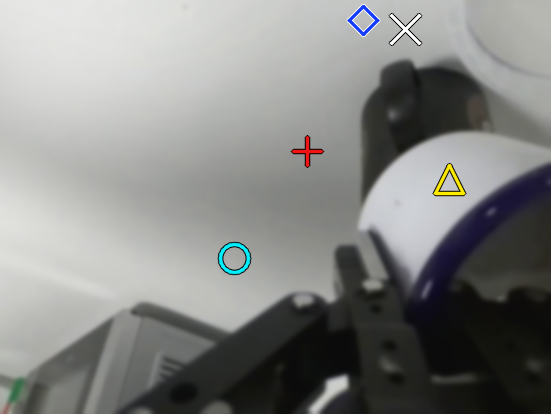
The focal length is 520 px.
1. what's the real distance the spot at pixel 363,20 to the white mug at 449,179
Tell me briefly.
Estimated: 0.20 m.
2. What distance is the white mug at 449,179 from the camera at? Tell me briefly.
The depth is 0.14 m.
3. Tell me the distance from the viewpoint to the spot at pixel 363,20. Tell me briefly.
0.31 m.
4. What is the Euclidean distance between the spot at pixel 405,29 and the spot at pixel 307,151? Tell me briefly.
About 0.12 m.
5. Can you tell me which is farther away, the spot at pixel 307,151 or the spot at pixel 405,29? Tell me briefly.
My answer is the spot at pixel 307,151.
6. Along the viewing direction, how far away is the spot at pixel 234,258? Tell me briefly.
0.52 m, roughly.
